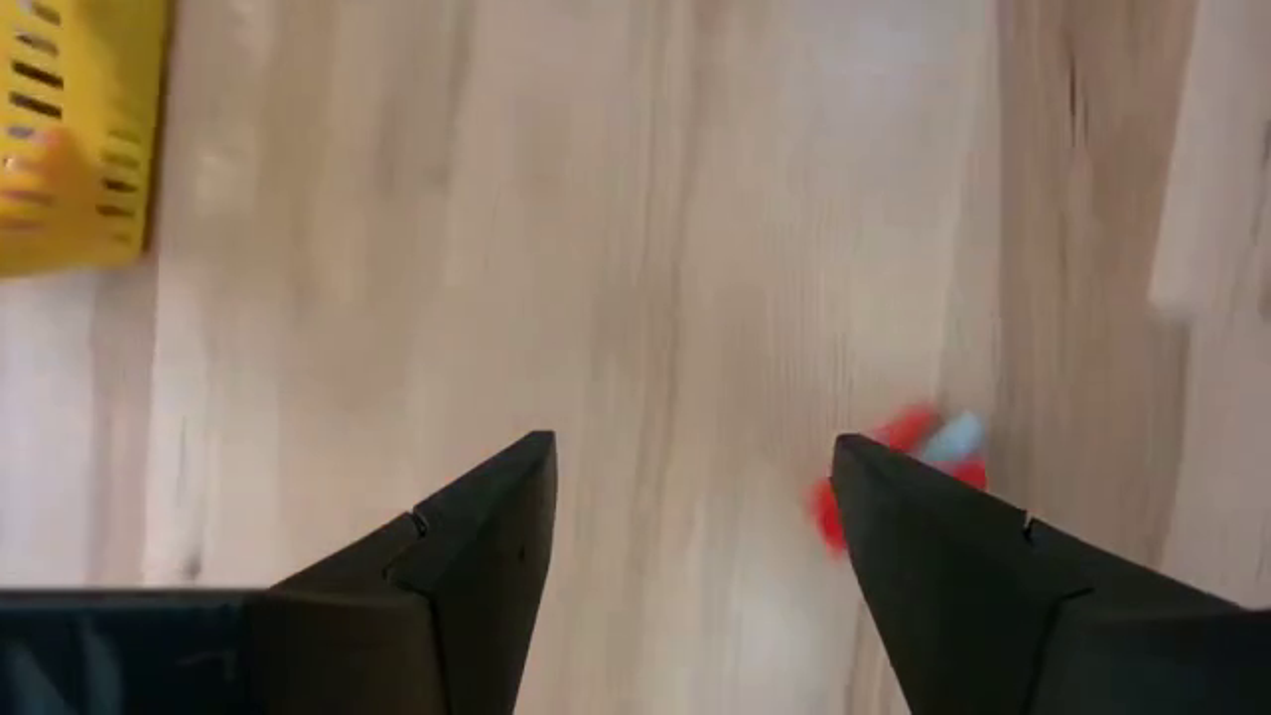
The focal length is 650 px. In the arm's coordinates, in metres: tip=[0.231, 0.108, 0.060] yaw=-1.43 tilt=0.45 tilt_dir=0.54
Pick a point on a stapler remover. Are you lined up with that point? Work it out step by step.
Stapler remover: at (910, 428)
Where the gripper would land: (723, 454)
Gap right in the image ≈ 0.047 m
Gap up in the image ≈ 0.006 m
Image right, in the arm's axes = (cos(yaw), sin(yaw)) = (cos(-1.43), sin(-1.43)) = (0.140, -0.990)
Image up, in the arm's axes = (-sin(yaw), cos(yaw)) = (0.990, 0.140)
Move = gap right * image right + gap up * image up = 0.047 * (0.140, -0.990) + 0.006 * (0.990, 0.140) = (0.013, -0.046) m
Target = tip + move = (0.231, 0.108) + (0.013, -0.046) = (0.244, 0.062) m
Length of the move = sqrt(0.013^2 + (-0.046)^2) = 0.048 m
Lined up (within 0.02 m)? 0.048 >= 0.02, so no
